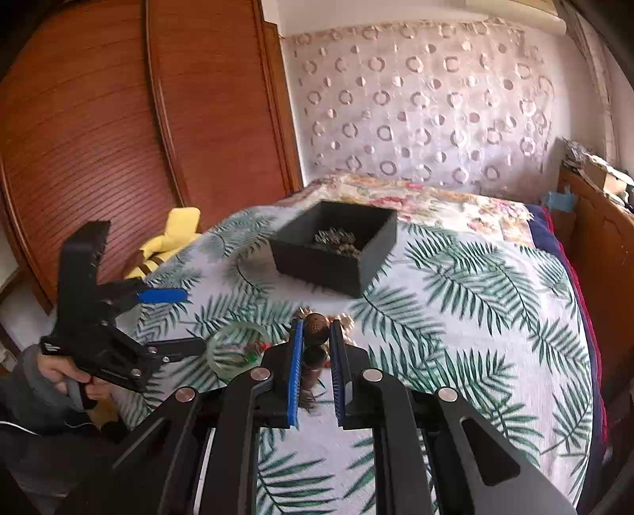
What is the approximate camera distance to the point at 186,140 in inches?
32.22

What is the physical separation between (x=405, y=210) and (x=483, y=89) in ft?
4.516

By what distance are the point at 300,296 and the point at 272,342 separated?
7.1 cm

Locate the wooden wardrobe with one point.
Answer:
[119,119]

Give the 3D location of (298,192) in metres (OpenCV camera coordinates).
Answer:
(-0.108, -0.446, 1.416)

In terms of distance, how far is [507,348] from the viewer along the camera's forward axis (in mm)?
175

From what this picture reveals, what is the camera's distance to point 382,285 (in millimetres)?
284

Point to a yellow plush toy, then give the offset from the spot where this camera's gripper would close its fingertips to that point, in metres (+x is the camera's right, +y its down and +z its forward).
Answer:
(174, 238), offset (-0.433, -0.125, 0.525)

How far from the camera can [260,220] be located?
49.7cm

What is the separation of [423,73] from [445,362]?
6.908ft

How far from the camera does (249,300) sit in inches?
11.74

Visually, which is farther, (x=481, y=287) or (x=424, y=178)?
(x=424, y=178)

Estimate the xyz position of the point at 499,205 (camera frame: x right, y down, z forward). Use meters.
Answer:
(1.010, -0.342, 1.030)

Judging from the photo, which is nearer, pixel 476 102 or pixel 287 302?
pixel 287 302

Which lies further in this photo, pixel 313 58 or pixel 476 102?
pixel 313 58

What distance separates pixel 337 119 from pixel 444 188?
3.726 feet

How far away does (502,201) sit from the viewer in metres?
1.054

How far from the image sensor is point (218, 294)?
317 millimetres

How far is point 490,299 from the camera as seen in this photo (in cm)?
22.9
